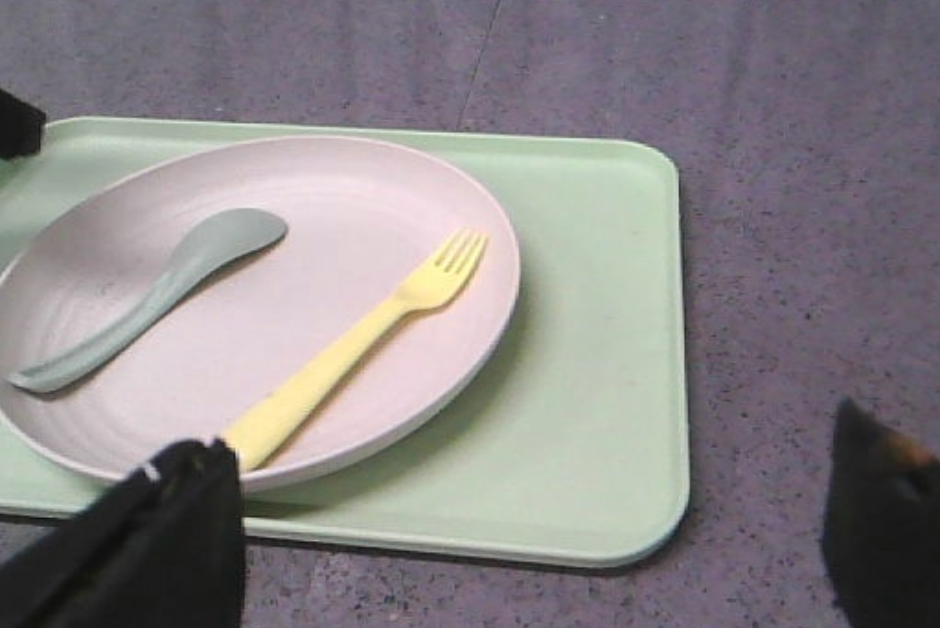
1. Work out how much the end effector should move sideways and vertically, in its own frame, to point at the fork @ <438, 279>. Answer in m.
0.038 meters left, 0.090 meters down
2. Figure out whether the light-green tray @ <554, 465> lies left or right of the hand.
right
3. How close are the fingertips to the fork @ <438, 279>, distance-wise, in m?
roughly 0.308 meters
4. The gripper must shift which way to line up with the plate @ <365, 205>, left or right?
left
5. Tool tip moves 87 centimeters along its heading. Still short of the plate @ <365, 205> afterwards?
no
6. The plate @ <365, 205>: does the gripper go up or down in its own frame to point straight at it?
down
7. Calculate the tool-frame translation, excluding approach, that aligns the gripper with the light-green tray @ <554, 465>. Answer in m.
0.013 meters right, 0.128 meters down
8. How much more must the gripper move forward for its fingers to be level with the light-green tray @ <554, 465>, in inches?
roughly 7.8 inches
